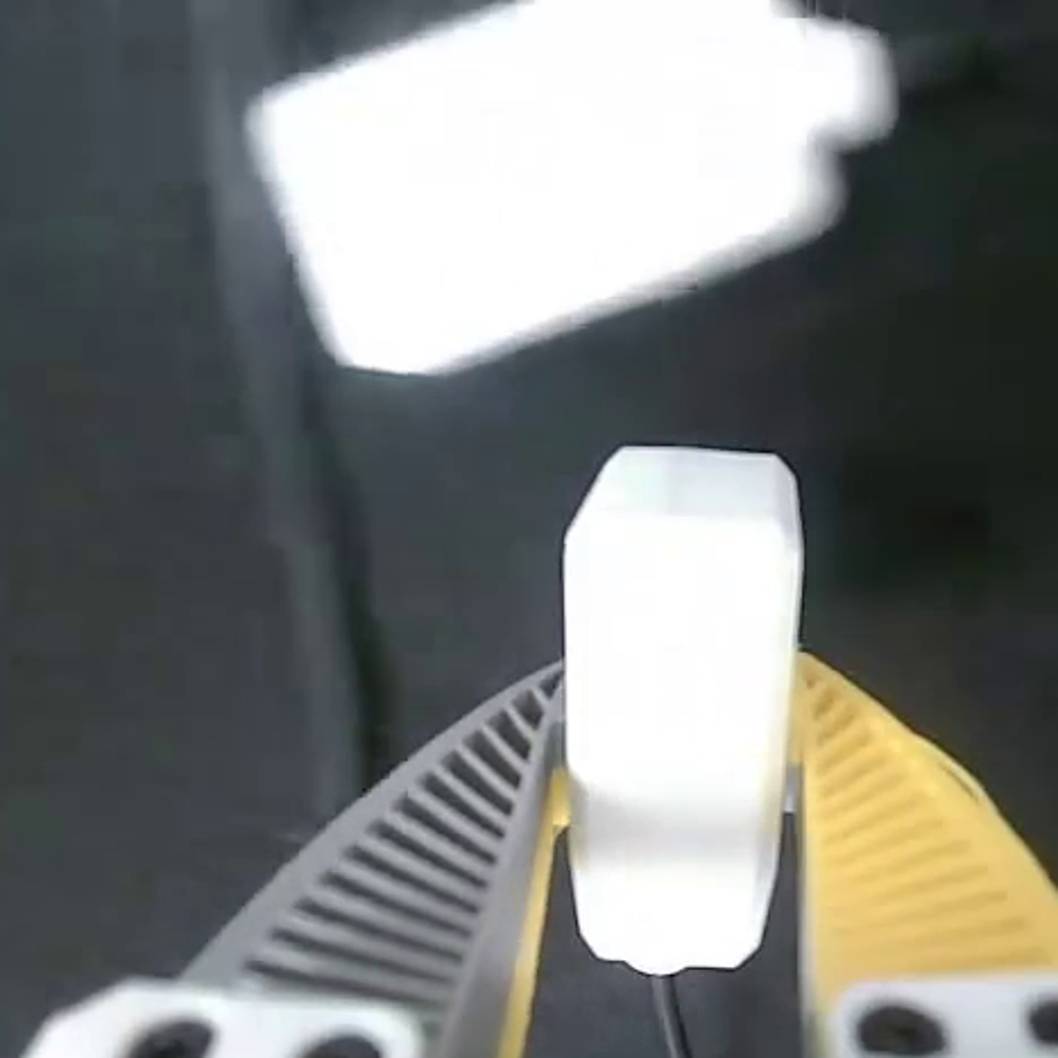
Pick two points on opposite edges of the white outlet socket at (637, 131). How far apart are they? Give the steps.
Real span ~ 7.5 cm
Endpoints: (291, 251), (886, 46)
Span in the image = sqrt((886 - 291)**2 + (251 - 46)**2) = 629 px
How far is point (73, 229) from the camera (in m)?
0.132
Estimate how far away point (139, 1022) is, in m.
0.072
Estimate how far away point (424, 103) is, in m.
0.106
